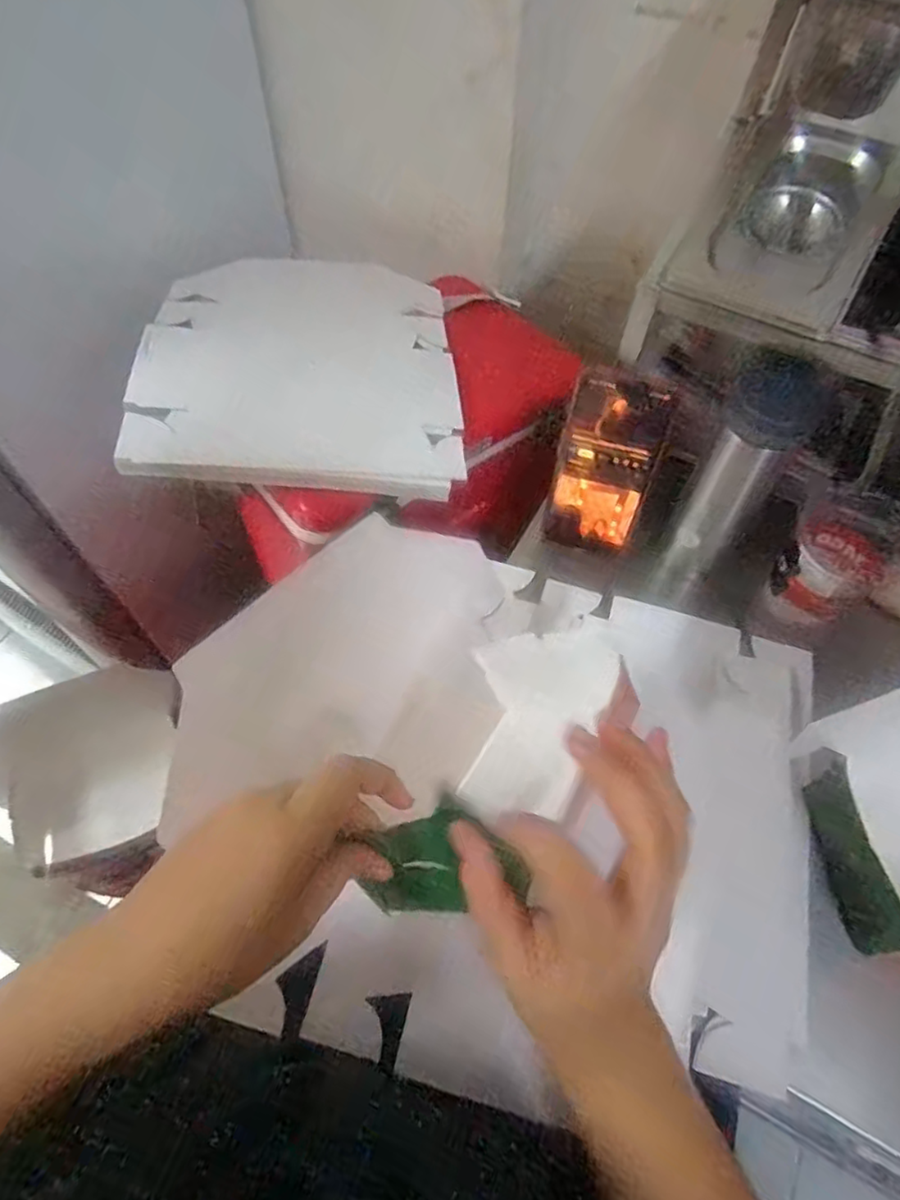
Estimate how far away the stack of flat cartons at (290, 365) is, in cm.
62.9
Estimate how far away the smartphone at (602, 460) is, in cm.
52.9
